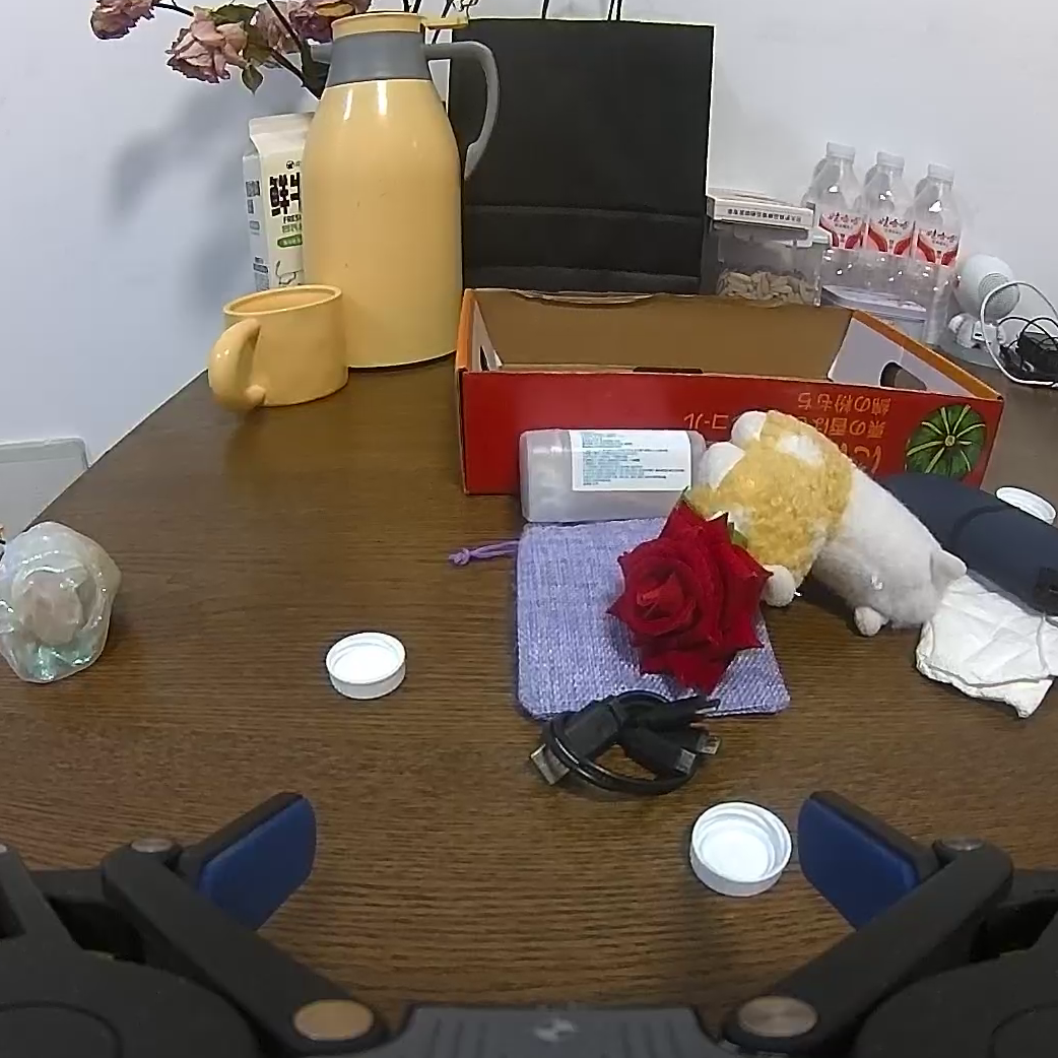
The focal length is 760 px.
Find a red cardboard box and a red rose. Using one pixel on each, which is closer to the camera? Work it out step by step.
Red cardboard box: at (661, 334), depth ≈ 57.7 cm
Red rose: at (689, 600), depth ≈ 24.6 cm
Depths: 24.6 < 57.7
Closer: red rose
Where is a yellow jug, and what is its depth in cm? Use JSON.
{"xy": [385, 174], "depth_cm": 51.2}
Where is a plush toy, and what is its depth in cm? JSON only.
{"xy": [796, 500], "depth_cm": 26.5}
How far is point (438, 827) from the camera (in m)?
0.23
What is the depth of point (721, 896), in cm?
20.6
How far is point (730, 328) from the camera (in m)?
0.58
